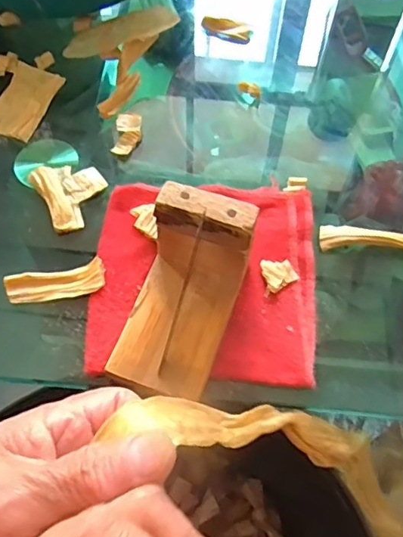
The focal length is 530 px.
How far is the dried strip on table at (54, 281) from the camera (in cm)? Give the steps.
Edge pixels: (6, 294), (104, 273)
Real size ~ 7.0 cm
Size in pixels = sqrt((104 - 6)**2 + (294 - 273)**2) = 100 px
Distance from the camera = focal length * real size / size in pixels = 530 * 7.0 / 100 = 37.1 cm
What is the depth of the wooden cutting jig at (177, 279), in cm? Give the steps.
Edge pixels: (215, 193), (153, 393)
Real size ~ 12.6 cm
Size in pixels = sqrt((215 - 153)**2 + (393 - 193)**2) = 209 px
Distance from the camera = focal length * real size / size in pixels = 530 * 12.6 / 209 = 32.0 cm
